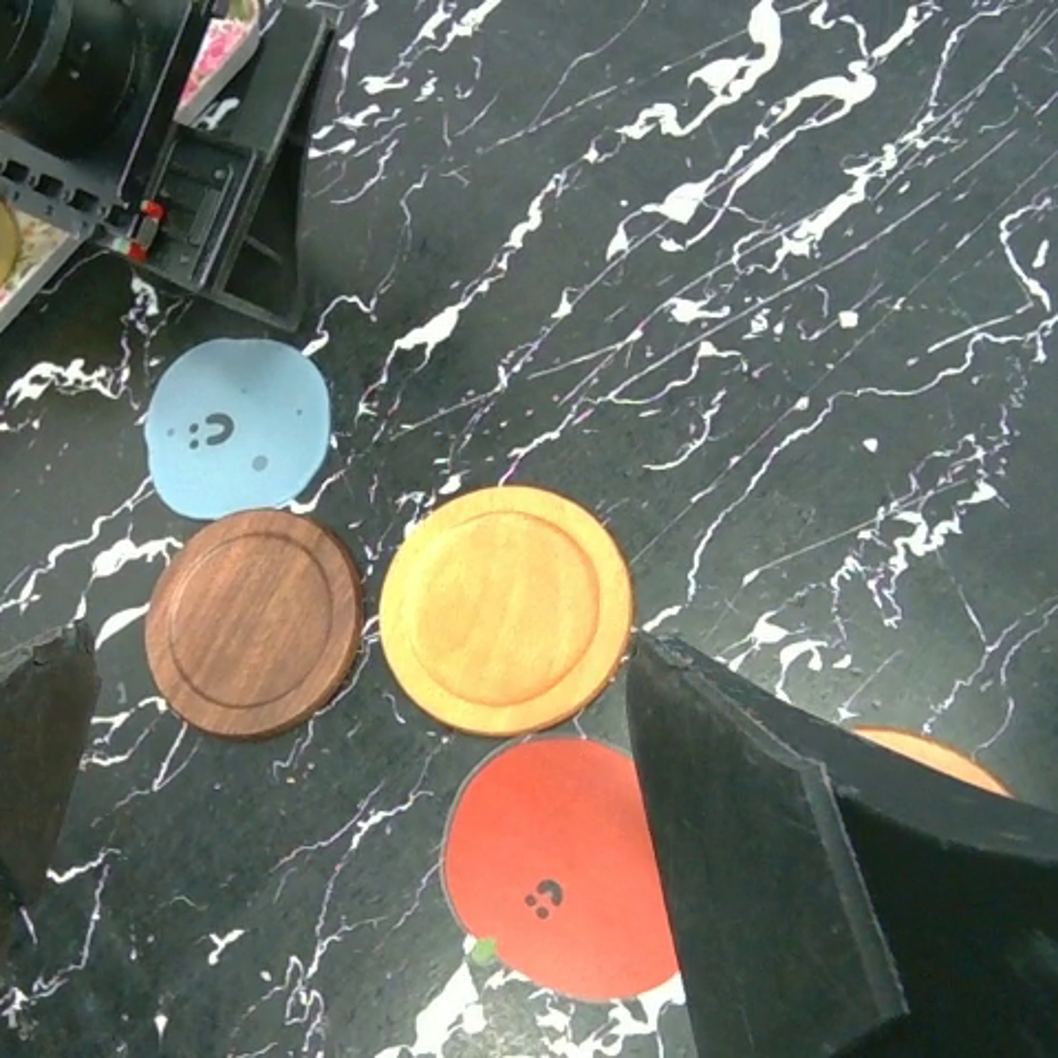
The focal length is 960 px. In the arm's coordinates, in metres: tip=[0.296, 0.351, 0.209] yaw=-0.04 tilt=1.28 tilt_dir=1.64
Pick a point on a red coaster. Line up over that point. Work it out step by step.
Red coaster: pixel (547, 869)
Where the gripper would land: (558, 793)
Offset right in the picture: about -0.005 m
Offset up in the picture: about -0.024 m
Picture right, in the arm's axes = (cos(yaw), sin(yaw)) = (cos(-0.04), sin(-0.04)) = (0.999, -0.040)
Picture up, in the arm's axes = (-sin(yaw), cos(yaw)) = (0.040, 0.999)
Move = offset right * picture right + offset up * picture up = -0.005 * (0.999, -0.040) + (-0.024) * (0.040, 0.999) = (-0.006, -0.024) m
Target = tip + move = (0.296, 0.351) + (-0.006, -0.024) = (0.290, 0.327) m
Distance to move = sqrt((-0.006)^2 + (-0.024)^2) = 0.025 m
Lined up to begin with (within 0.02 m)? 0.025 >= 0.02, so no
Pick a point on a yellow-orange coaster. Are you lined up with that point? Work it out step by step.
Yellow-orange coaster: pixel (508, 596)
Where the gripper would land: (558, 793)
Offset right in the picture: about -0.012 m
Offset up in the picture: about 0.068 m
Picture right, in the arm's axes = (cos(yaw), sin(yaw)) = (cos(-0.04), sin(-0.04)) = (0.999, -0.040)
Picture up, in the arm's axes = (-sin(yaw), cos(yaw)) = (0.040, 0.999)
Move = offset right * picture right + offset up * picture up = -0.012 * (0.999, -0.040) + 0.068 * (0.040, 0.999) = (-0.009, 0.068) m
Target = tip + move = (0.296, 0.351) + (-0.009, 0.068) = (0.287, 0.419) m
Distance to move = sqrt((-0.009)^2 + 0.068^2) = 0.069 m
Lined up (within 0.02 m)? 0.069 >= 0.02, so no
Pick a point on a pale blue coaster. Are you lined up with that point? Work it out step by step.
Pale blue coaster: pixel (234, 428)
Where the gripper would land: (558, 793)
Offset right in the picture: about -0.124 m
Offset up in the picture: about 0.154 m
Picture right, in the arm's axes = (cos(yaw), sin(yaw)) = (cos(-0.04), sin(-0.04)) = (0.999, -0.040)
Picture up, in the arm's axes = (-sin(yaw), cos(yaw)) = (0.040, 0.999)
Move = offset right * picture right + offset up * picture up = -0.124 * (0.999, -0.040) + 0.154 * (0.040, 0.999) = (-0.118, 0.159) m
Target = tip + move = (0.296, 0.351) + (-0.118, 0.159) = (0.178, 0.510) m
Distance to move = sqrt((-0.118)^2 + 0.159^2) = 0.198 m
Lined up (within 0.02 m)? 0.198 >= 0.02, so no
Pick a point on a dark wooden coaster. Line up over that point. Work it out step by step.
Dark wooden coaster: pixel (254, 607)
Where the gripper would land: (558, 793)
Offset right in the picture: about -0.110 m
Offset up in the picture: about 0.074 m
Picture right, in the arm's axes = (cos(yaw), sin(yaw)) = (cos(-0.04), sin(-0.04)) = (0.999, -0.040)
Picture up, in the arm's axes = (-sin(yaw), cos(yaw)) = (0.040, 0.999)
Move = offset right * picture right + offset up * picture up = -0.110 * (0.999, -0.040) + 0.074 * (0.040, 0.999) = (-0.107, 0.078) m
Target = tip + move = (0.296, 0.351) + (-0.107, 0.078) = (0.189, 0.429) m
Distance to move = sqrt((-0.107)^2 + 0.078^2) = 0.132 m
Lined up to begin with (within 0.02 m)? 0.132 >= 0.02, so no
